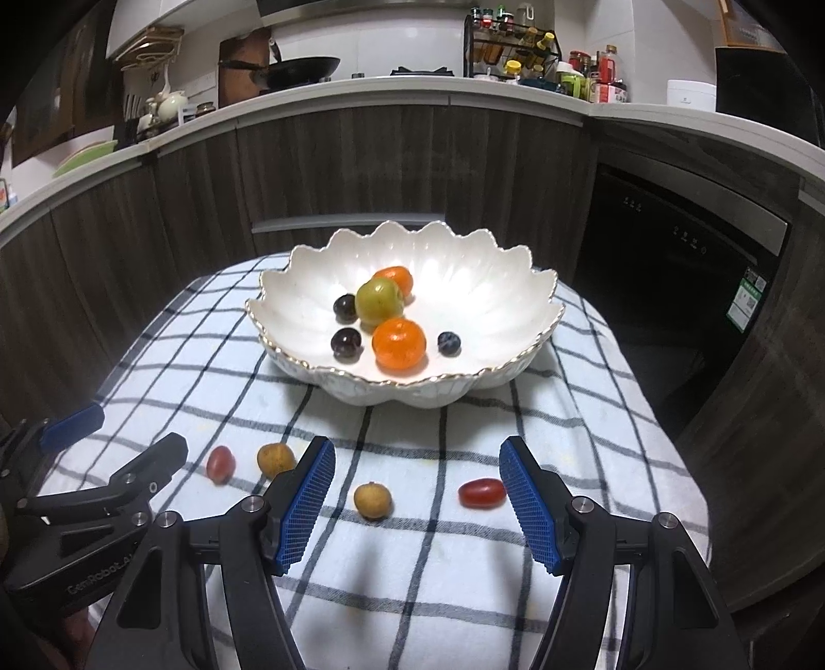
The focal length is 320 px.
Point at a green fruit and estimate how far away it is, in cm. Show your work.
Pixel: (379, 301)
Opposite edges: (355, 309), (400, 291)
Span in the image = √((400 − 355)² + (309 − 291)²) = 48 px
Real span ≈ 4.5 cm
Distance = focal length × real span / span in the image = 320 × 4.5 / 48 = 30.0 cm
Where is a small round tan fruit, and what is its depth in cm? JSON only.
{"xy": [374, 501], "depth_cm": 16.9}
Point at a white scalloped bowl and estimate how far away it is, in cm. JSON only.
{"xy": [477, 289], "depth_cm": 35.1}
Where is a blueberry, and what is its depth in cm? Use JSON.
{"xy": [448, 340], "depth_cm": 27.8}
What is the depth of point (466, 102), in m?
0.595
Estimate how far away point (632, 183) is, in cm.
49.5
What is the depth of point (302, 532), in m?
0.079
